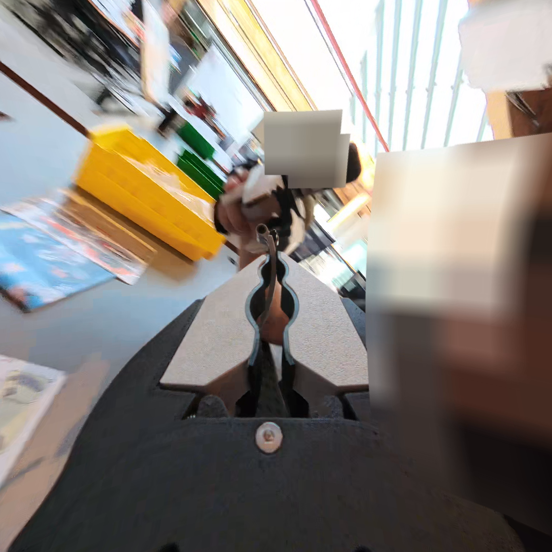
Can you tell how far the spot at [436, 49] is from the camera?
4.29 meters.
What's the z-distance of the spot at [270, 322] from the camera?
0.48 meters.
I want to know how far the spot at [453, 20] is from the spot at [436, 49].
0.49 meters.
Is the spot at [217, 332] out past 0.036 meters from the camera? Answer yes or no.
Yes.
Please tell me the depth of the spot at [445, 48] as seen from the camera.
4.17 meters.
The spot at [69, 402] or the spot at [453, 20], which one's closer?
The spot at [69, 402].
